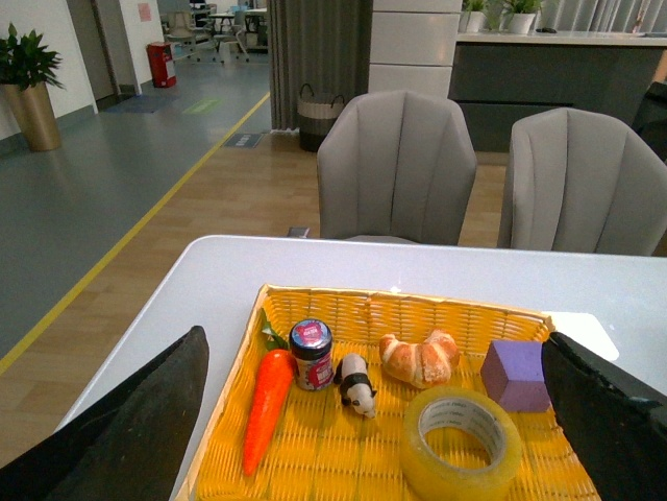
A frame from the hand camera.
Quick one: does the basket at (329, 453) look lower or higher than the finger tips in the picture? Lower.
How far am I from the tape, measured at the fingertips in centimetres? 38.2 cm.
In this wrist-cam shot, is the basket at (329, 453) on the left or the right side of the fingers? Left.
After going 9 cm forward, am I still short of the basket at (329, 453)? Yes.
